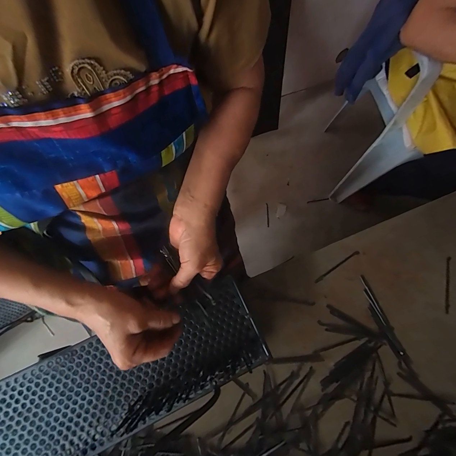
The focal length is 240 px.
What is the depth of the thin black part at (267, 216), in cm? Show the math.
Endpoints: (267, 203), (268, 227)
Physical span ≈ 10.6 cm
Span in pixels = sqrt((268 - 267)^2 + (227 - 203)^2) = 24 px
Distance = focal length * physical span / span in pixels = 240 * 10.6 / 24 = 106.0 cm
